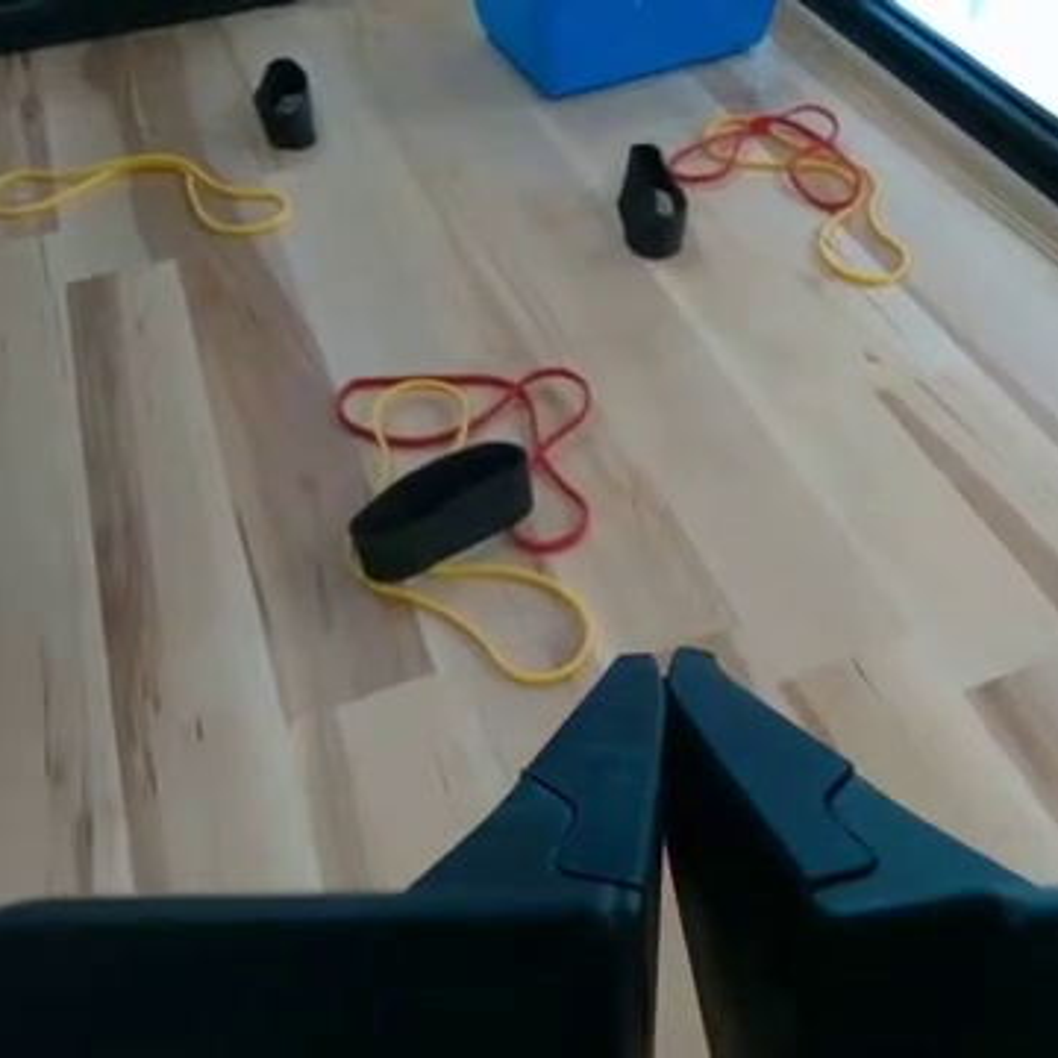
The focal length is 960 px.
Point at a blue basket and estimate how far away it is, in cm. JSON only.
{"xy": [583, 45], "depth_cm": 44.2}
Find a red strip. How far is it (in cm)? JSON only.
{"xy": [512, 386], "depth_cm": 34.3}
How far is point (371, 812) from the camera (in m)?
0.247
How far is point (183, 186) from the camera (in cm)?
42.6
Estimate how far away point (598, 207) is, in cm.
41.5
